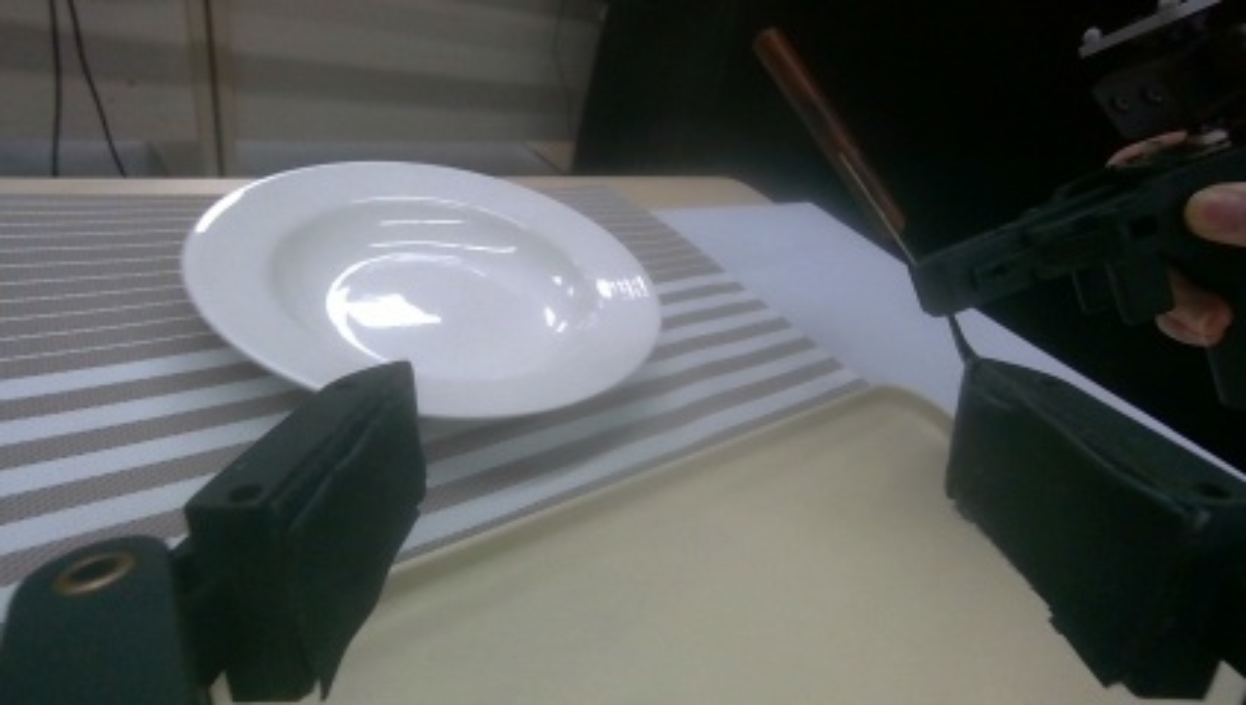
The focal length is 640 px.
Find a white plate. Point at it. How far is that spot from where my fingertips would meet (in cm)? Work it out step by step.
Where the fingertips would meet: at (677, 395), depth: about 11.4 cm
White plate: at (359, 265), depth: about 32.8 cm
Ahead = object depth - fingertip depth = 32.8 - 11.4 = 21.4 cm
Right of the fingertips: about -14.5 cm
Down from the fingertips: about -5.2 cm
Total distance = sqrt(ahead^2 + right^2 + down^2) = sqrt(21.4^2 + (-14.5)^2 + (-5.2)^2) = 26.4 cm
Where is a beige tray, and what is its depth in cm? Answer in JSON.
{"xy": [777, 574], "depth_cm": 25.2}
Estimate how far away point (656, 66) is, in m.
1.33
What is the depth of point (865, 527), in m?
0.29
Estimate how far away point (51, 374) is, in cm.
23.4
